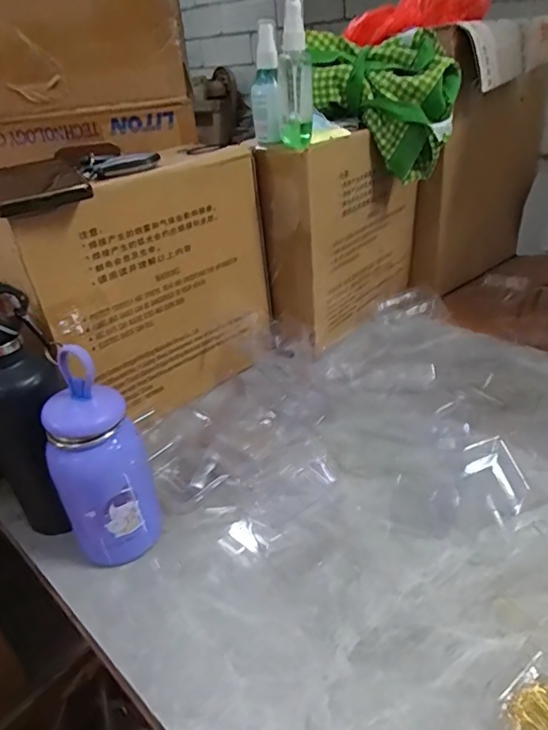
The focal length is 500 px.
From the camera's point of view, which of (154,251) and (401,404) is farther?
(401,404)

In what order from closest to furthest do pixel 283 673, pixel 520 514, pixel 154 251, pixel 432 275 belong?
1. pixel 283 673
2. pixel 520 514
3. pixel 154 251
4. pixel 432 275

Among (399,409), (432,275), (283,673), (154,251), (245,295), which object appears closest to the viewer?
(283,673)

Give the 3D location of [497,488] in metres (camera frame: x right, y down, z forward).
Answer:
(0.210, 0.116, 0.472)

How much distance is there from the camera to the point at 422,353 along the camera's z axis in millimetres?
658

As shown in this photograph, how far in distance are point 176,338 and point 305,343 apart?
6.22 inches

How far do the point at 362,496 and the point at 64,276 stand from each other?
353mm

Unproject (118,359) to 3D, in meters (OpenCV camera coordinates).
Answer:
(-0.170, -0.006, 0.549)

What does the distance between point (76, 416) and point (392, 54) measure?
0.571m

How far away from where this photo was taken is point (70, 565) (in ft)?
1.460

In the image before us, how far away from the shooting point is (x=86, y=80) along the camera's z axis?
0.672 meters

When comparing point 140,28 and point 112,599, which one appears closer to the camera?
point 112,599

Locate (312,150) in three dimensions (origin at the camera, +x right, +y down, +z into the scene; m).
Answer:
(0.043, -0.241, 0.564)

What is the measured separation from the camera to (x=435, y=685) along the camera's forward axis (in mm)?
337

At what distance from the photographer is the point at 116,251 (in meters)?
0.504

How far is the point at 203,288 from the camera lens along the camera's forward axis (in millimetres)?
598

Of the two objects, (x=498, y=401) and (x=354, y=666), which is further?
(x=498, y=401)

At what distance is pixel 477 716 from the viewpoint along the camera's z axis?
0.319 meters

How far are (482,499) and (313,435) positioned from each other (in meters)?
0.181

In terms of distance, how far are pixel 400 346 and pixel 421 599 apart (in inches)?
13.73

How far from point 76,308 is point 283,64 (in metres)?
0.342

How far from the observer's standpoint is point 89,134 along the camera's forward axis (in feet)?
2.285

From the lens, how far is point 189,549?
444 mm
